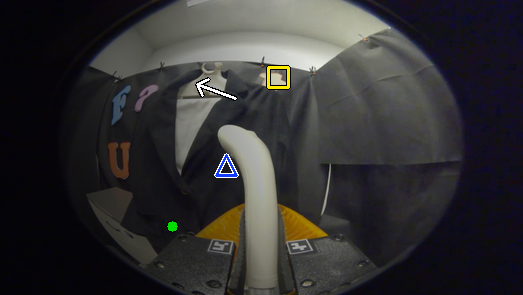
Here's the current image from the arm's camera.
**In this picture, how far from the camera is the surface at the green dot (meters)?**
0.19

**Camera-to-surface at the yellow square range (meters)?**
0.76

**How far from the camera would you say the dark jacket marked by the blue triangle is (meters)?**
0.24

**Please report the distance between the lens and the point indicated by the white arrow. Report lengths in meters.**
0.27

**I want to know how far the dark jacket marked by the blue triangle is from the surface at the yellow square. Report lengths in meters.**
0.78

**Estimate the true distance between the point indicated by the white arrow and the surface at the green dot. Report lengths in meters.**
0.38

